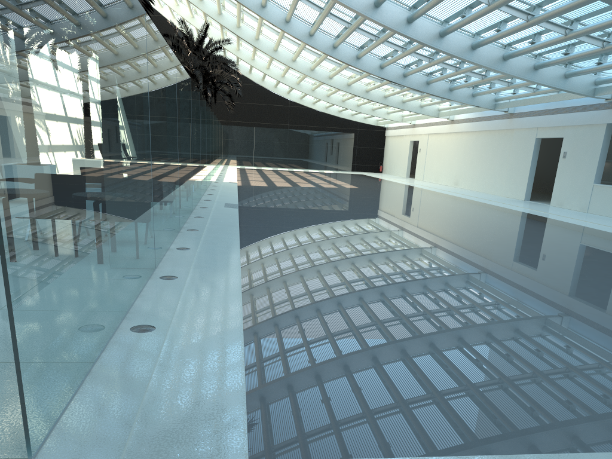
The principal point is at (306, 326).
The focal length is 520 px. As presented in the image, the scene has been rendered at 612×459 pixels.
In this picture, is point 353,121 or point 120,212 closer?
point 120,212

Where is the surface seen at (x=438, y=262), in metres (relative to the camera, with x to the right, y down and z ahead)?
(1.95, -0.93, 7.63)

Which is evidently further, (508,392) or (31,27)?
(508,392)

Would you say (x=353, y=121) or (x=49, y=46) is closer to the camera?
(x=49, y=46)

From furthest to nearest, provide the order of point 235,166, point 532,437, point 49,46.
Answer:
point 235,166 > point 532,437 > point 49,46

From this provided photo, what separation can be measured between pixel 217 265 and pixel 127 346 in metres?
2.99

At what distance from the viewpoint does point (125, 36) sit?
432cm

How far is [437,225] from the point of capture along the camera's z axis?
11.8 metres

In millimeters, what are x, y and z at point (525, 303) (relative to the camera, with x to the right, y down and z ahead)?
(2407, -254, 5711)

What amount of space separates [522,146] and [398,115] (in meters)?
13.4

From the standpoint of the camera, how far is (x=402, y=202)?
1668cm

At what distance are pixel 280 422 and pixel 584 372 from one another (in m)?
2.44

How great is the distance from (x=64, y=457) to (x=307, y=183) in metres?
22.0

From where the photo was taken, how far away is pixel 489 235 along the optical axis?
10682mm

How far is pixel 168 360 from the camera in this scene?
11.9 feet

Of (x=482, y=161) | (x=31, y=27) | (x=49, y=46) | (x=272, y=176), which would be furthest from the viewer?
(x=272, y=176)

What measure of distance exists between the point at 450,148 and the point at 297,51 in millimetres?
9374

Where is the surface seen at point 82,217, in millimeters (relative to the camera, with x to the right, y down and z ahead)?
(-1349, -658, 3140)

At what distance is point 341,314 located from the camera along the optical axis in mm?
4948

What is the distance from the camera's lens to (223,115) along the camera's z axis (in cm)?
3663

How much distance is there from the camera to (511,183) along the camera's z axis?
2082 cm

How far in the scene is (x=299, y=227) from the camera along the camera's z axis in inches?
404

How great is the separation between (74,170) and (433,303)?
3.71 metres
